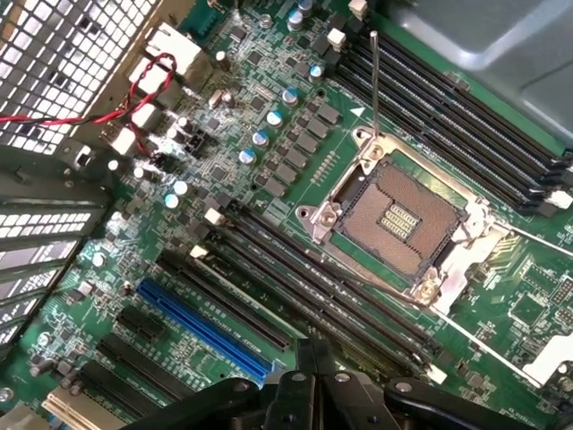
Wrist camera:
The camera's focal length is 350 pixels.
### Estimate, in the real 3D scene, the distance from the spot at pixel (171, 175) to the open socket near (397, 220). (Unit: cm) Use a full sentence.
A string stretched from the spot at pixel (171, 175) to the open socket near (397, 220) would measure 13.4 centimetres.

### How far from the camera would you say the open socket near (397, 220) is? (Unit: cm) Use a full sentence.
The open socket near (397, 220) appears at a camera distance of 20.3 centimetres.

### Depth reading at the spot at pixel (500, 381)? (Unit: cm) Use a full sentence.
From where the picture was taken, the spot at pixel (500, 381) is about 20.4 centimetres away.

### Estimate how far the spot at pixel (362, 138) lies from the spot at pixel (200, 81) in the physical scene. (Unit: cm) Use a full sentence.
The real-world distance between the spot at pixel (200, 81) and the spot at pixel (362, 138) is approximately 9.8 centimetres.

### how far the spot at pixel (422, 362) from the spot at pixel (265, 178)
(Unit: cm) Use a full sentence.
The estimated distance from the spot at pixel (265, 178) to the spot at pixel (422, 362) is 13.6 centimetres.

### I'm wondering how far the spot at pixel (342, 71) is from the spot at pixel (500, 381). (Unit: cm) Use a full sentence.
The segment joining the spot at pixel (500, 381) and the spot at pixel (342, 71) has a length of 20.2 centimetres.

